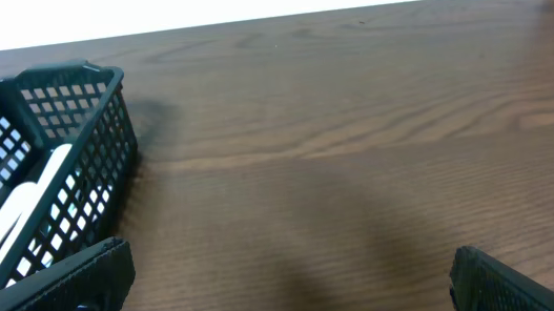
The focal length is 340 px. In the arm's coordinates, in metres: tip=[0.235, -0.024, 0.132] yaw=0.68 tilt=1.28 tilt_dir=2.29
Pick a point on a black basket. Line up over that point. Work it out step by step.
Black basket: pixel (72, 157)
Going straight down, the gripper lands: below the picture
Offset right in the picture ≈ -0.148 m
Offset up in the picture ≈ 0.109 m
Picture right, in the arm's axes = (cos(yaw), sin(yaw)) = (cos(0.68), sin(0.68)) = (0.778, 0.629)
Picture up, in the arm's axes = (-sin(yaw), cos(yaw)) = (-0.629, 0.778)
Move = offset right × picture right + offset up × picture up = -0.148 × (0.778, 0.629) + 0.109 × (-0.629, 0.778) = (-0.184, -0.008) m
New position = tip + move = (0.235, -0.024) + (-0.184, -0.008) = (0.051, -0.032) m
Distance to move = √((-0.184)² + (-0.008)²) = 0.184 m
Already lined up (within 0.02 m)? 0.184 ≥ 0.02, so no
